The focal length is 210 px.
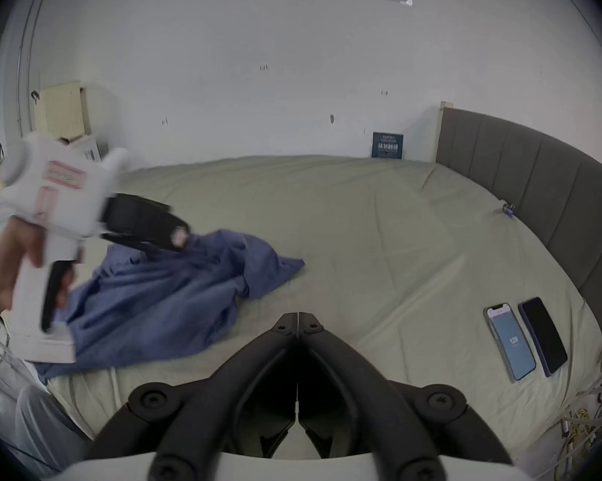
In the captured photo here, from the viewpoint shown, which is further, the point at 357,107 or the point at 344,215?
the point at 357,107

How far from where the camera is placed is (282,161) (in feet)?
2.868

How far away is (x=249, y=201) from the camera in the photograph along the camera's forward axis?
1.852 feet

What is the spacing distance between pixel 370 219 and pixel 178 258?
415mm

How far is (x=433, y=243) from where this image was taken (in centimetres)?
39.2

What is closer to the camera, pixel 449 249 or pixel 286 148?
pixel 449 249

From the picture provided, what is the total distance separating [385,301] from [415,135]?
3.479ft

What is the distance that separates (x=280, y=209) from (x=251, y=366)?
0.473m

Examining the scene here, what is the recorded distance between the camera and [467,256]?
0.348 m

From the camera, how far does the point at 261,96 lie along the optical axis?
34.81 inches

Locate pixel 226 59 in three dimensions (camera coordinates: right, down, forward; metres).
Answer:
(-0.383, -0.919, 0.751)

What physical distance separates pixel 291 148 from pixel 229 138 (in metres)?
0.355

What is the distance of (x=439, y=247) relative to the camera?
0.380 m

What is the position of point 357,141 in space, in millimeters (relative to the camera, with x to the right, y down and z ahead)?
(302, -523, 1007)

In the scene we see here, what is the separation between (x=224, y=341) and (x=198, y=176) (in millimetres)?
742

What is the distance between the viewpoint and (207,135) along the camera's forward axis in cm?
100.6

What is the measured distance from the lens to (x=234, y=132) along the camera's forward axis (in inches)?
39.34

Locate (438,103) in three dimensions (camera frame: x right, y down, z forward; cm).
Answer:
(76.1, -73.6, 81.2)

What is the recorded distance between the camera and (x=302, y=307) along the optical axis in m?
0.300

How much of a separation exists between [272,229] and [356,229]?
0.600 ft

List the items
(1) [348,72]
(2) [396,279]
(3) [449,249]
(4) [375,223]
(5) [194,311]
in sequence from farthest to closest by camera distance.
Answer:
(1) [348,72]
(4) [375,223]
(3) [449,249]
(2) [396,279]
(5) [194,311]

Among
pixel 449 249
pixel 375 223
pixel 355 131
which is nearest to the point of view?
pixel 449 249
